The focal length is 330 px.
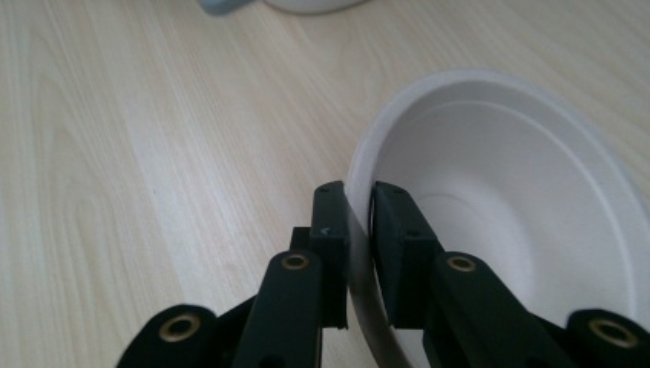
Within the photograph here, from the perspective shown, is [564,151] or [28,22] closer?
[564,151]

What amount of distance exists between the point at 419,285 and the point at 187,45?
20.9 centimetres

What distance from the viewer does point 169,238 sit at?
0.555 ft

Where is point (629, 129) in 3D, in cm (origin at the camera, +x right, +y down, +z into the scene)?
(16.4, -2.9, 17.8)

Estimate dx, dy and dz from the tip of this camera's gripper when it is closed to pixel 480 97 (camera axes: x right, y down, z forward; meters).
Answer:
(0.049, -0.039, 0.010)

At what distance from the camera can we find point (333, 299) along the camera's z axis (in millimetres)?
73

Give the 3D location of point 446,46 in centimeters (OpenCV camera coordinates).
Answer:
(7.4, -8.3, 20.2)

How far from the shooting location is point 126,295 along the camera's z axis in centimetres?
16.0

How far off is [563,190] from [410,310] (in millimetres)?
100

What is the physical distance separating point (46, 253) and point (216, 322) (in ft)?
0.551

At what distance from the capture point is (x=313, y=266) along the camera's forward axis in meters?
0.068

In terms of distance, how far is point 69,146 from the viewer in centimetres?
19.1

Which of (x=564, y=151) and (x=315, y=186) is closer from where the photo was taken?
(x=564, y=151)

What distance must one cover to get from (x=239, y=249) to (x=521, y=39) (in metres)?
0.205

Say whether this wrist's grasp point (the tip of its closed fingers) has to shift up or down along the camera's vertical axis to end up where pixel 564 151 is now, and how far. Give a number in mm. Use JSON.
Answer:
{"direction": "up", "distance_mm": 19}

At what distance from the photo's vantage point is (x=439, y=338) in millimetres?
63

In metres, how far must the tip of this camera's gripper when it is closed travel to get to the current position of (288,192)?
0.068

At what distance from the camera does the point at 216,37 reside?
8.39 inches

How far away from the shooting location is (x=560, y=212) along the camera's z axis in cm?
13.4

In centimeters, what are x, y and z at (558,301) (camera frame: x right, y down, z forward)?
(9.0, 4.5, 12.8)

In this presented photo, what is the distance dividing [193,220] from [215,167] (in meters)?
0.030

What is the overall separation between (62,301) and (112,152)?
0.080 metres

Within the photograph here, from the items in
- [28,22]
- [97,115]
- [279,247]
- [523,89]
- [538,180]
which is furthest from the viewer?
[28,22]

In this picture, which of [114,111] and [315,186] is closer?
[315,186]

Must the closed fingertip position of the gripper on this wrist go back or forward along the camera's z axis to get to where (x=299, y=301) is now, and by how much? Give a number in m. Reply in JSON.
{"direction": "back", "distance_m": 0.054}

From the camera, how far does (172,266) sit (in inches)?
6.46

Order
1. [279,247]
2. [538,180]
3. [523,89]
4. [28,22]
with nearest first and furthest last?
[523,89] → [538,180] → [279,247] → [28,22]
